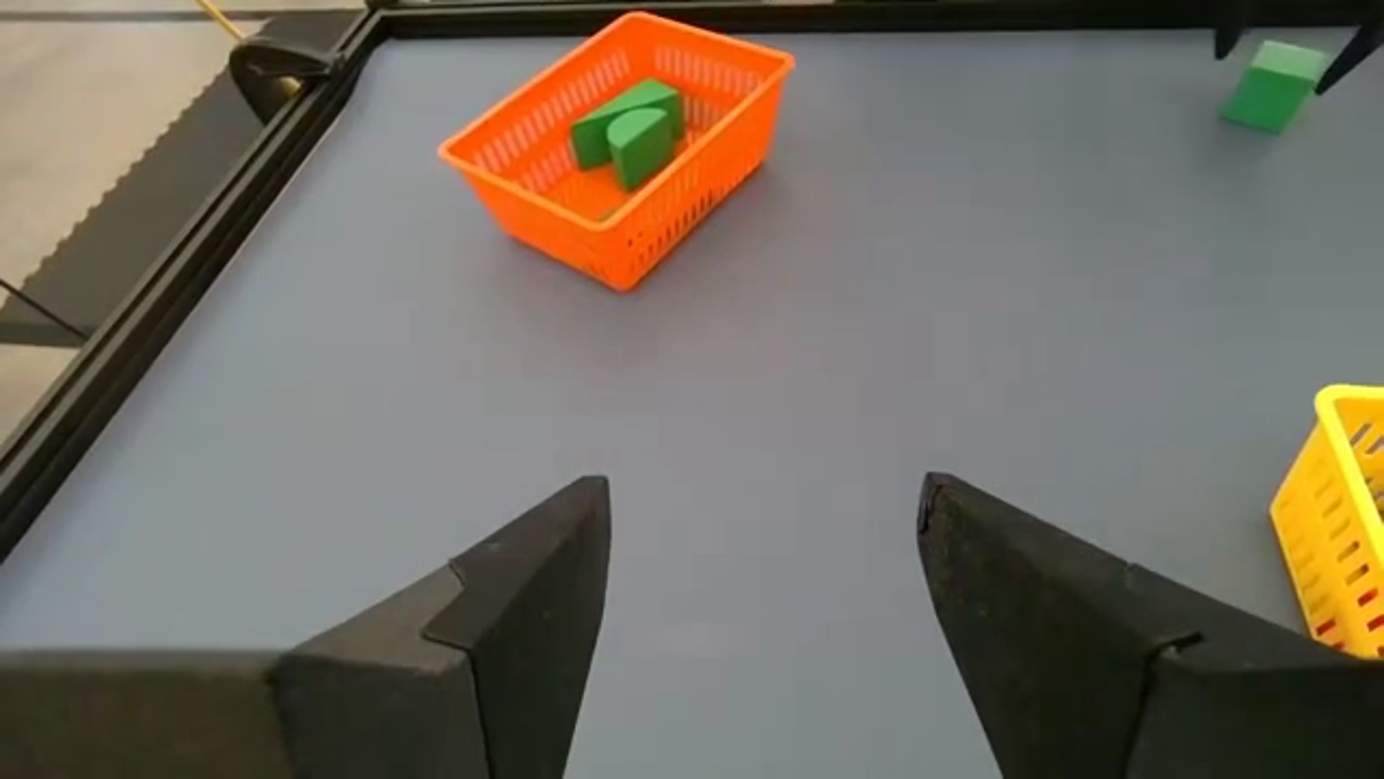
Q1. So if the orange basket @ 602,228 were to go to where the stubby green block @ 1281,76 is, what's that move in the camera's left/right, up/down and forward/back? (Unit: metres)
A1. 0.333 to the right; 0.089 up; 0.050 forward

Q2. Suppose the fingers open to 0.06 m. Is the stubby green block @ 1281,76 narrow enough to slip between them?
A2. Yes.

